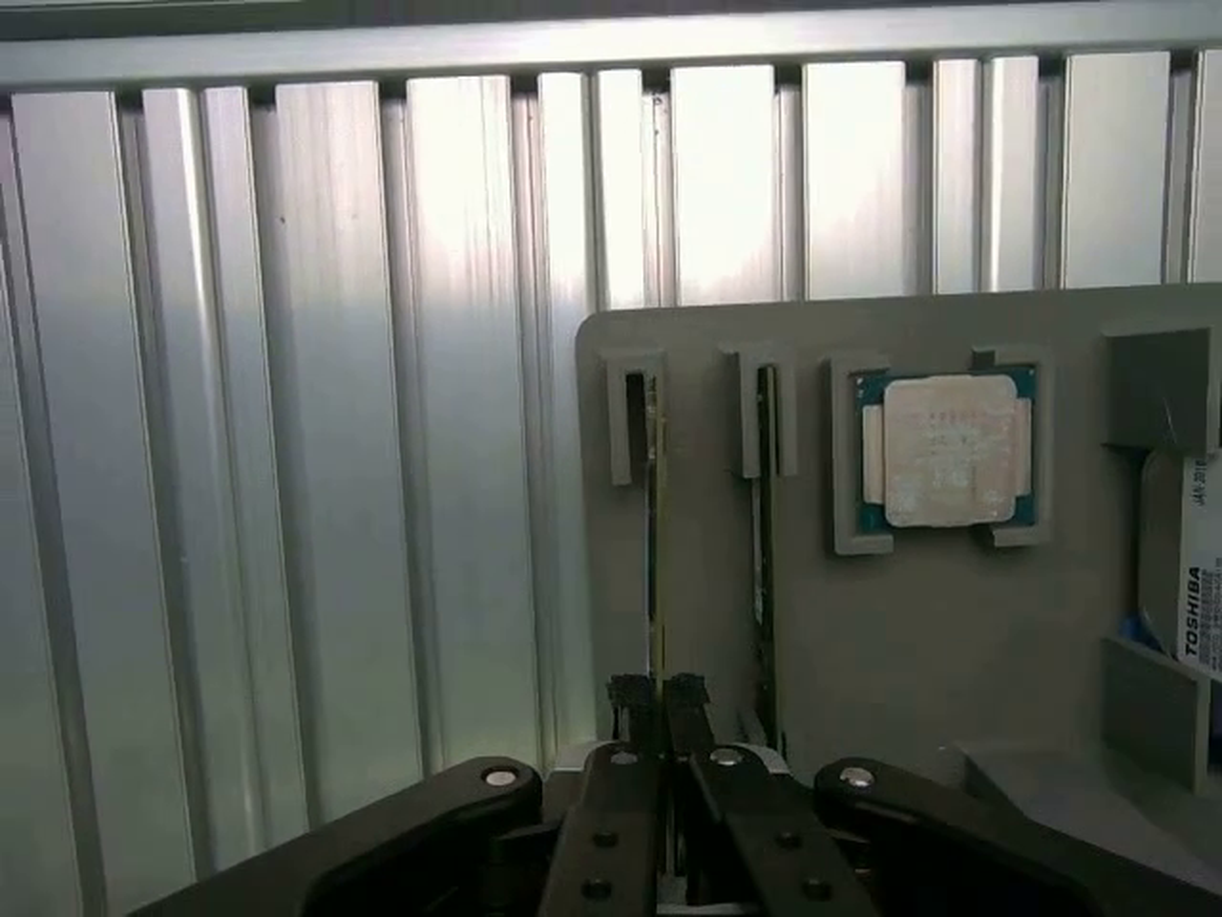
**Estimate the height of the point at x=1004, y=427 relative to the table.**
Its height is 0.022 metres.

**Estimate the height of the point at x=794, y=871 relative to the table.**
It's 0.163 metres up.

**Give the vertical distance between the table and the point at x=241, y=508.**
Its height is 0.000 metres.

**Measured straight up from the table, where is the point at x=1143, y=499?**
It's 0.017 metres up.

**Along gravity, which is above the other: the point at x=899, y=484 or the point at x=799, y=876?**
It's the point at x=799, y=876.

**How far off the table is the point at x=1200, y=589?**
Its height is 0.039 metres.

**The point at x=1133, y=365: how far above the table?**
Its height is 0.021 metres.

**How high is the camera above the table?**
The camera is at 0.236 metres.

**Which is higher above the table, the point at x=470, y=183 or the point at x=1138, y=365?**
It's the point at x=1138, y=365.

